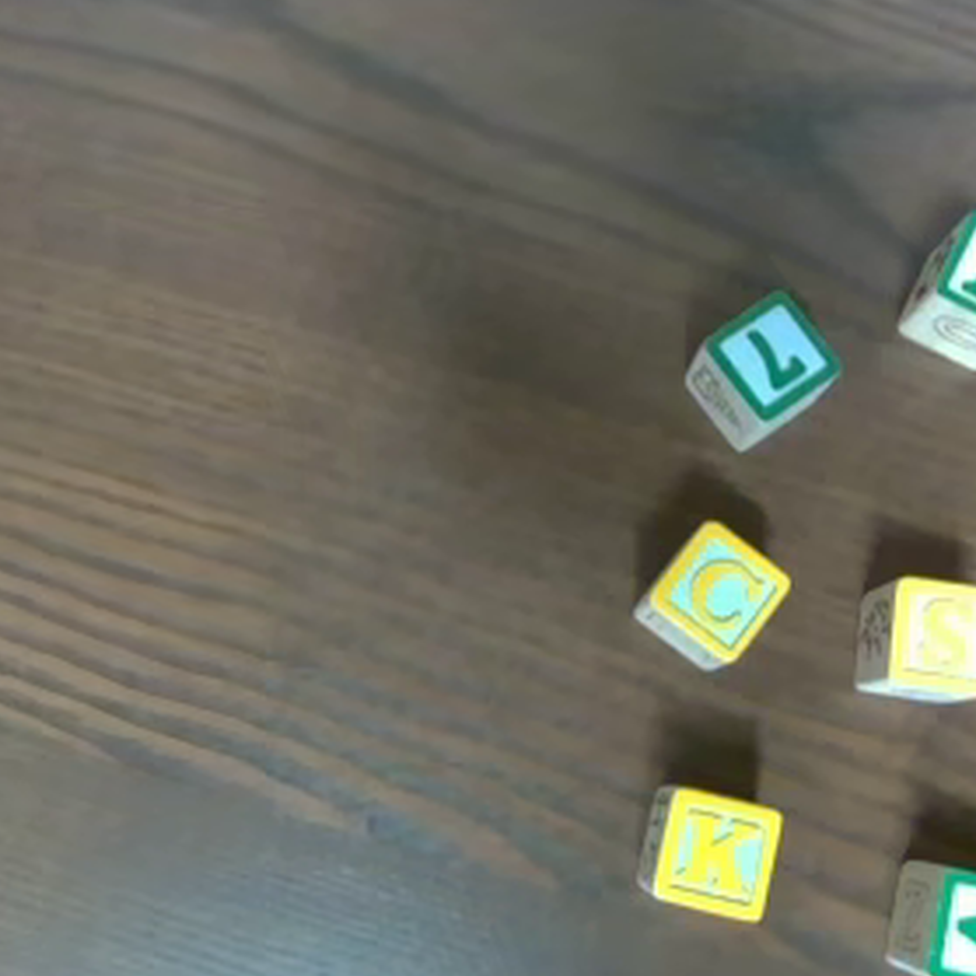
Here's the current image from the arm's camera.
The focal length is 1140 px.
Need depth of the yellowish cube located at column 711, row 603 from the camera. -> It's about 31.4 centimetres away.
Would you mind estimating how wide the yellowish cube located at column 711, row 603 is? -> 3.1 centimetres
